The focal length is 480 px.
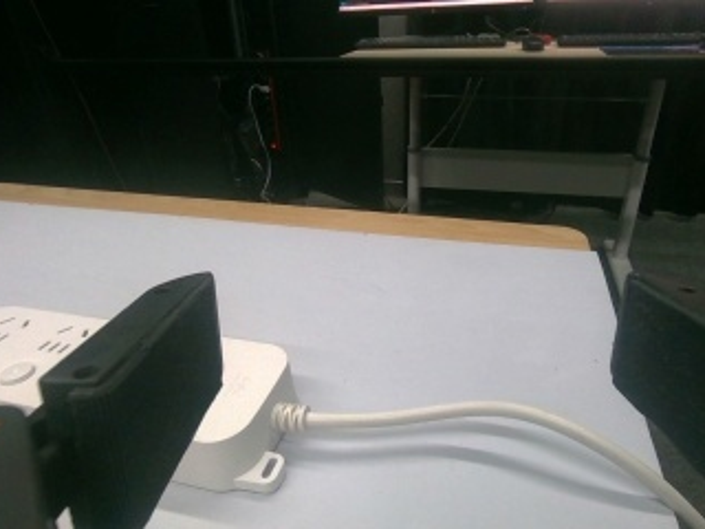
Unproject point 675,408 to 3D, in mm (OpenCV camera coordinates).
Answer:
(53, 24, 77)

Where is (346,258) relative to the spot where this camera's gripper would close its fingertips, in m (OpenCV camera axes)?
(-0.016, -0.011, 0.298)

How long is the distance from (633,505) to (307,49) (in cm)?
219.4

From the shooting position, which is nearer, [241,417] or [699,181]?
[241,417]

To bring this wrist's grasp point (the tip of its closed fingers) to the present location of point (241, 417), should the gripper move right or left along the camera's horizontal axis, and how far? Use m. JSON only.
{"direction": "left", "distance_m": 0.060}

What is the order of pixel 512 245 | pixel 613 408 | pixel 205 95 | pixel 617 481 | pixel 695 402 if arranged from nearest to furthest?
pixel 695 402, pixel 617 481, pixel 613 408, pixel 512 245, pixel 205 95

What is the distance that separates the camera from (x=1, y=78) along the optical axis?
1165mm

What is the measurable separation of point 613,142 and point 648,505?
2027mm

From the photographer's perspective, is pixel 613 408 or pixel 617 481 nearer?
pixel 617 481

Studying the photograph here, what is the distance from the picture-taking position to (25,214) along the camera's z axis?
53.5cm

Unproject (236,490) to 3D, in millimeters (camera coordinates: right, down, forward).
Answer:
(-52, 102, 216)

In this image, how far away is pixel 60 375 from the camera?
0.061 meters

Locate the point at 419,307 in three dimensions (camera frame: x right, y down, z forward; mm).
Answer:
(48, 30, 338)

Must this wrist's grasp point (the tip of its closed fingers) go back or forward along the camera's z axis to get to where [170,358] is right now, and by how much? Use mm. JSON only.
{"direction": "back", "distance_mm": 36}

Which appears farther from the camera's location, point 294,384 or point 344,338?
point 344,338

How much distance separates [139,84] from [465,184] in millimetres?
1175

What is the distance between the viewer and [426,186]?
187.8 centimetres

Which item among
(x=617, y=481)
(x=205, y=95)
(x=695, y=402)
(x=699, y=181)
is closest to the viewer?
(x=695, y=402)

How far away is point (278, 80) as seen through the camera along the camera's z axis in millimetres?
2192

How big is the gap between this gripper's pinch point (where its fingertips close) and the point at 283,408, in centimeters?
13.6

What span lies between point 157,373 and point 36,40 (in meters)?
1.503

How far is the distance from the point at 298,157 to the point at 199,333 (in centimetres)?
229.9

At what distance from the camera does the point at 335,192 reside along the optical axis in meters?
2.300

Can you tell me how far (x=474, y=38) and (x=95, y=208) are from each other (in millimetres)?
1261

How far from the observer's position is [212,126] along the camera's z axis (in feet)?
5.607

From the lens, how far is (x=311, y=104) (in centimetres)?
218.7

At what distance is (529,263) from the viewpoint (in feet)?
1.267
